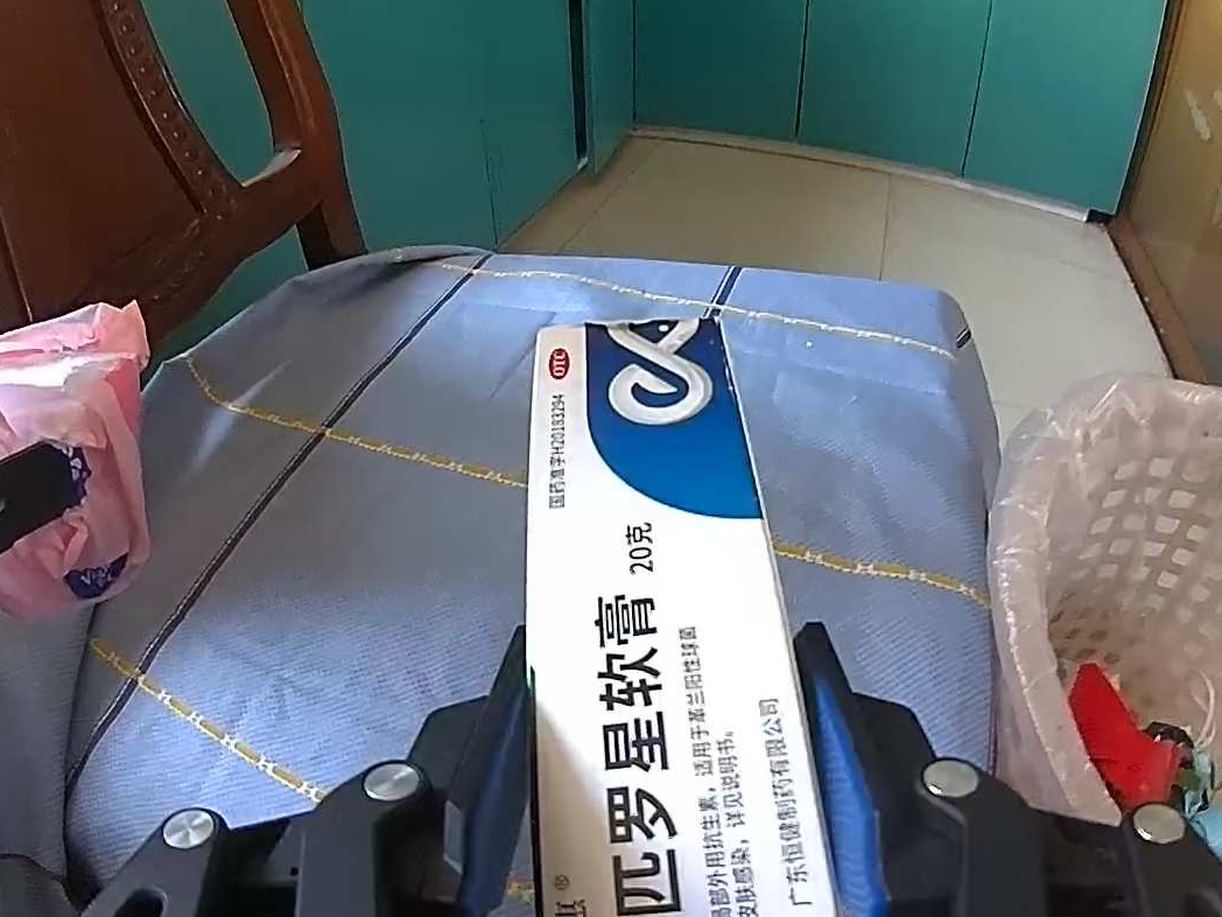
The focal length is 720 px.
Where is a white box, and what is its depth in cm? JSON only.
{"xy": [682, 847], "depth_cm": 8.4}
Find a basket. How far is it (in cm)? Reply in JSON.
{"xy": [1174, 536], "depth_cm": 31.4}
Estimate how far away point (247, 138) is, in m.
0.598
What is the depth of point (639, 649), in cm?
10.4
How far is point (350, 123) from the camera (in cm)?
75.4
